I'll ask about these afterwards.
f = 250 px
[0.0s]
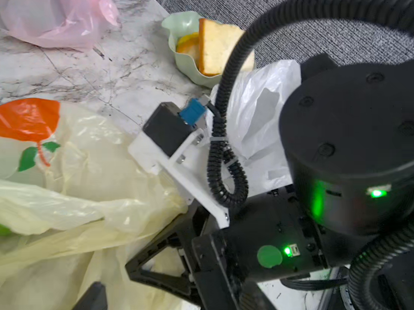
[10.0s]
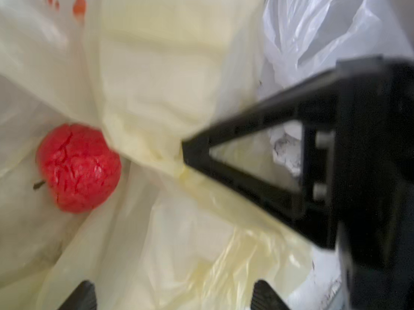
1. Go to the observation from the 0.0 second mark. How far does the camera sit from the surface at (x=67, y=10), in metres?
0.343
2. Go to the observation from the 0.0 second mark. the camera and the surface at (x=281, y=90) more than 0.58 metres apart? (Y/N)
N.
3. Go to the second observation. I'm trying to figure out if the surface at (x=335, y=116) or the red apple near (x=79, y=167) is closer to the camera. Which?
surface at (x=335, y=116)
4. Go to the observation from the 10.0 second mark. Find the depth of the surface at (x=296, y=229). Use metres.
0.117
